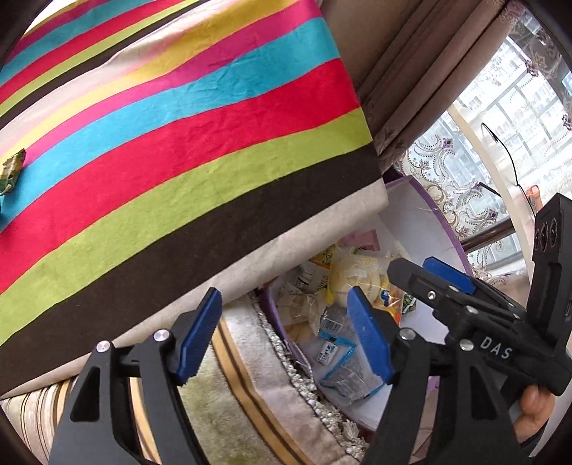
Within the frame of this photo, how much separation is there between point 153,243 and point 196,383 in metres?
0.099

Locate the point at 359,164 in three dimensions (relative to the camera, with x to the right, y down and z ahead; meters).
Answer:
(0.082, -0.078, 0.226)

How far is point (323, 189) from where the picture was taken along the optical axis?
0.198 meters

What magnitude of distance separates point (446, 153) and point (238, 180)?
102.5 centimetres

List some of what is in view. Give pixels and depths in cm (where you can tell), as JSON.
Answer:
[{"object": "small green snack", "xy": [11, 170]}, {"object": "fringed striped cushion", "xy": [257, 393], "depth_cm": 10.6}, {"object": "striped tablecloth", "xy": [178, 142], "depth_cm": 17.1}]

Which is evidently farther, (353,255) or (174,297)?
(353,255)

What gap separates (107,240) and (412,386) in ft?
0.634

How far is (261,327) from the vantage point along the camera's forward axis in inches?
6.01

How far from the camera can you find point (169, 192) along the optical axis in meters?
0.154

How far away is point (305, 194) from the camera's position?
19.0 cm

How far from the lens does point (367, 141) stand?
22.9 cm

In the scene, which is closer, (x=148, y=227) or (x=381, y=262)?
(x=148, y=227)

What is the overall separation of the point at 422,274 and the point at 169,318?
0.532 feet

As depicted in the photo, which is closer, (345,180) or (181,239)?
(181,239)

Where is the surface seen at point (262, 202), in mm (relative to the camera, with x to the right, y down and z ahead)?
(-18, -26, 175)

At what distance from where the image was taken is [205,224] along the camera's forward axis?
0.154 metres

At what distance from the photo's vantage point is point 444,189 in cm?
86.6

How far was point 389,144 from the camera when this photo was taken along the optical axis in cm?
68.2
